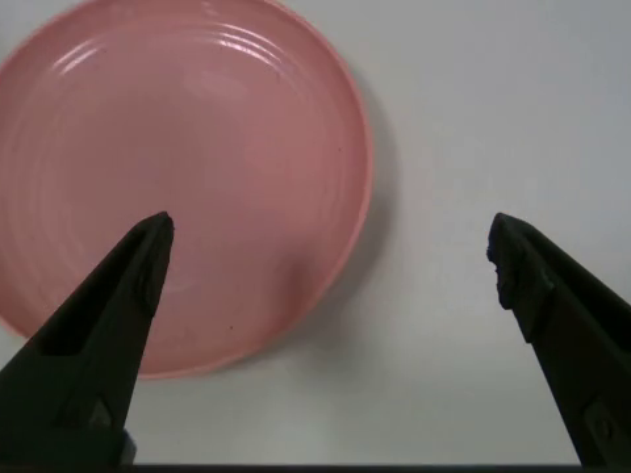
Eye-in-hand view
### Let me check the distance from the spot at (373,221) to the spot at (124,71). Measure in centimeters. Number only.
13.9

### what is distance between the spot at (522,187) and the spot at (489,339)
Measure in centimeters. Number only.
6.7

### Depth to the spot at (510,101), please. Measure in centimeters. Number only.
19.6

### does the camera sit more than 40 cm from the spot at (452,86)
no

### Range to the spot at (489,339) (centimeters)? Number only.
17.1

### Any idea how far the spot at (510,101) is from the spot at (452,86) (centimeters)? Number only.
2.7

### What's the camera's distance to the spot at (522,187) (centimeters)? Number only.
18.6

### Give me the depth of the spot at (207,256). Measure in centimeters. Number only.
18.3

